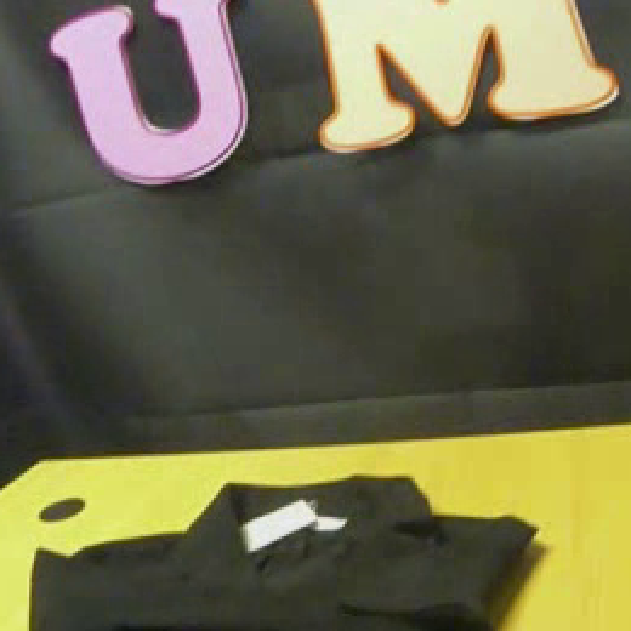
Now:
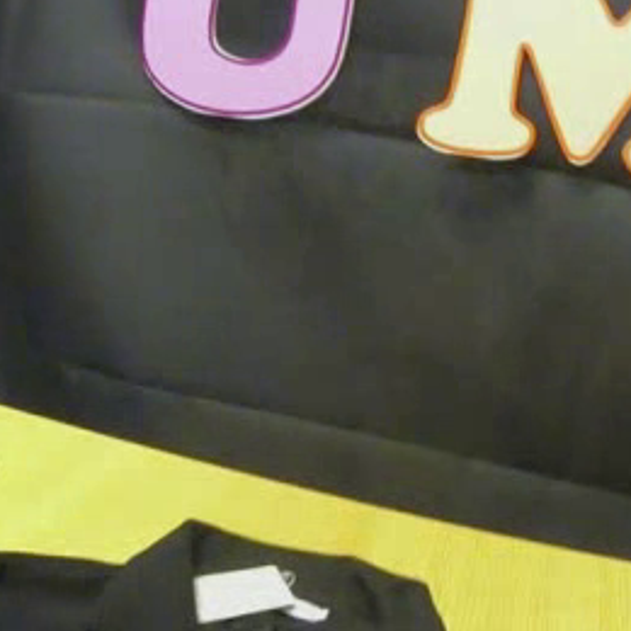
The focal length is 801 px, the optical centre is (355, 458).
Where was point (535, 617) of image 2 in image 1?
[515, 483]
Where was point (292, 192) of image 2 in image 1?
[250, 223]
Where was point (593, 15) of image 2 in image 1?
[421, 1]
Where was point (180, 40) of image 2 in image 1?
[119, 130]
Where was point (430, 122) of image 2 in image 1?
[330, 131]
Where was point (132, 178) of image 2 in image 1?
[122, 250]
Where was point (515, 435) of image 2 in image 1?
[502, 360]
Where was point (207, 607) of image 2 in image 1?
[254, 540]
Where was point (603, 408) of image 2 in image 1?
[563, 316]
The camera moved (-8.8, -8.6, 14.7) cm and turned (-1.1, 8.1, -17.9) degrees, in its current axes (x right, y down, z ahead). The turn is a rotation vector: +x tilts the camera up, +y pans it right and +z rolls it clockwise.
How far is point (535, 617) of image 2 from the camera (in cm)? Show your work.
In image 1: (515, 483)
Lens distortion: too large to triangulate
Depth by eye: about 52.3 cm
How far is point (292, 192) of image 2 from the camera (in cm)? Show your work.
In image 1: (250, 223)
Lens distortion: too large to triangulate
Depth by eye: about 80.5 cm
